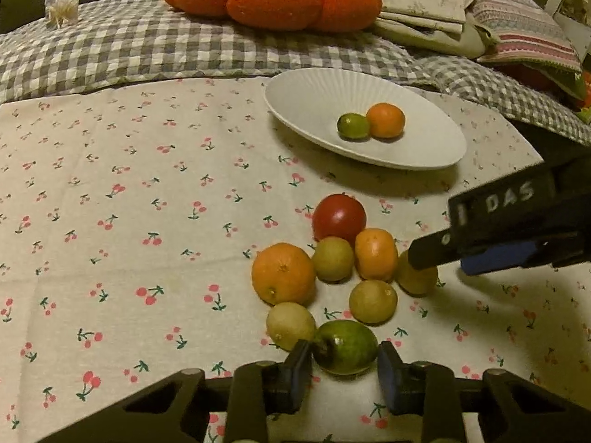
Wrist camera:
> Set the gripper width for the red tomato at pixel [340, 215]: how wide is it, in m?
around 0.036 m
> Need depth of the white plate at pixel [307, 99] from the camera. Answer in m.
around 0.334 m
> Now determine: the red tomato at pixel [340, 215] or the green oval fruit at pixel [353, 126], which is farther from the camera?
the green oval fruit
